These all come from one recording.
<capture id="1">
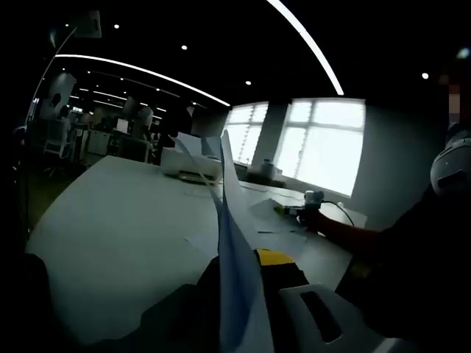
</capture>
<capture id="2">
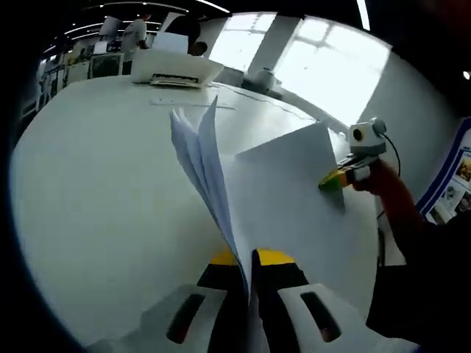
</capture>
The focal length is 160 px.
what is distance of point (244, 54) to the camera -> 8.8 feet
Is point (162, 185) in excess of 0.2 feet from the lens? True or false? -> true
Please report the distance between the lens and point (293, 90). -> 7.6 feet
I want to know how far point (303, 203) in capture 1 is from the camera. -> 4.1 feet
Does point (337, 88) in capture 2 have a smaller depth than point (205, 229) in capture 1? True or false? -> false
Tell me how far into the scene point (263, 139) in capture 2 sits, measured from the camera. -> 1.2 feet
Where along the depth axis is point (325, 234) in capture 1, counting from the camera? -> 1.7 feet
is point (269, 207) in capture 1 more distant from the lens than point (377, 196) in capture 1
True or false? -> false
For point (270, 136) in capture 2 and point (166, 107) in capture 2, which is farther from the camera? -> point (270, 136) in capture 2
